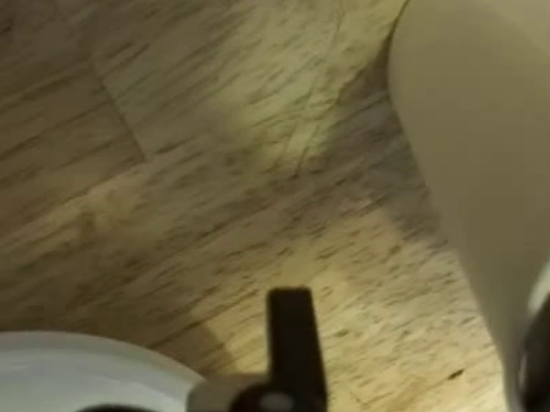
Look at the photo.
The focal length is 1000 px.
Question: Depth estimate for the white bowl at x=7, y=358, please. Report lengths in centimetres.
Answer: 22.1 centimetres

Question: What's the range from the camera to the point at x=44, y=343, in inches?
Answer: 8.9 inches

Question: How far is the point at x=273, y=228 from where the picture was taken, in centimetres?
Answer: 27.4 centimetres

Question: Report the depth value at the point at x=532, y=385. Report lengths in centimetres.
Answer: 16.8 centimetres

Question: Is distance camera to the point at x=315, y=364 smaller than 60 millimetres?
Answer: no

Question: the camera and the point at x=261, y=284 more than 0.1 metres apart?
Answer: yes

